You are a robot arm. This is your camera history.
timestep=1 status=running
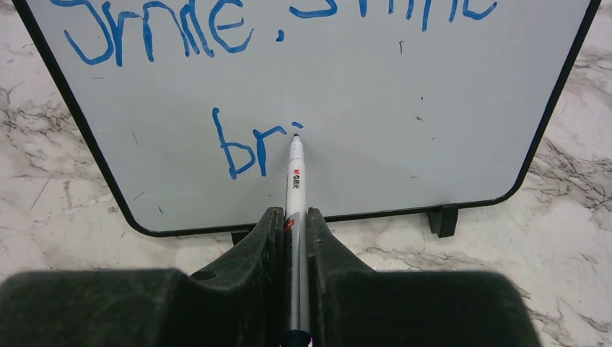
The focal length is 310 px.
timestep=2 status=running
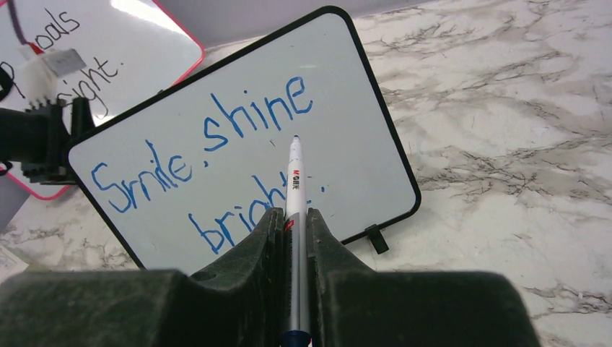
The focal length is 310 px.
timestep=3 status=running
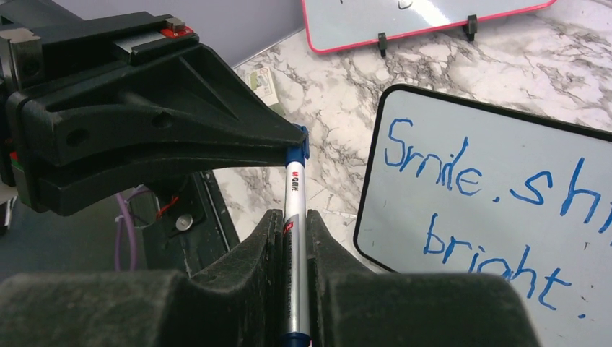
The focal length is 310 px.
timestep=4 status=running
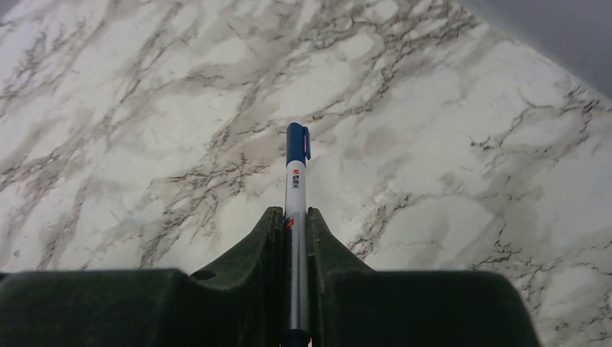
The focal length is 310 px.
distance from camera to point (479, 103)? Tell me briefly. Estimated at 24.5 centimetres.
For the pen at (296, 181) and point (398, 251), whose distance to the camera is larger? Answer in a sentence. That's point (398, 251).
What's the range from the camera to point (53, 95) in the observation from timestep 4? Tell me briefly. 34.2 centimetres or so.
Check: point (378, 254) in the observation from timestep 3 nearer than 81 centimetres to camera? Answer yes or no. yes
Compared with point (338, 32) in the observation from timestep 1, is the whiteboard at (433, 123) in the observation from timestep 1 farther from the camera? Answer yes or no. yes
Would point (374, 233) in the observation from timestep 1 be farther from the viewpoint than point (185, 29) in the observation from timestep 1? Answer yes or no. yes
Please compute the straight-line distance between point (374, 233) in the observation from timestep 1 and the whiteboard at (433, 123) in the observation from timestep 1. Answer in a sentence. That's roughly 10.7 centimetres.
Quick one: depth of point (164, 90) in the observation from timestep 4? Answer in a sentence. It's roughly 31.2 centimetres from the lens.
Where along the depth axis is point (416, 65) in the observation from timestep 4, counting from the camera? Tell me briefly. Estimated at 26.3 centimetres.
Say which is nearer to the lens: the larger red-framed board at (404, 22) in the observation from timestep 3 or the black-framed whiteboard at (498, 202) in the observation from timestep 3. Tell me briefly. Looks like the black-framed whiteboard.
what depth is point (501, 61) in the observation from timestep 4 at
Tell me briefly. Somewhere near 24.9 centimetres.
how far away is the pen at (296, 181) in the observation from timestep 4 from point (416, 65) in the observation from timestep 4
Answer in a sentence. They're about 17.2 centimetres apart.
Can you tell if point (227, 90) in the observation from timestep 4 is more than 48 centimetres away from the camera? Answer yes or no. no
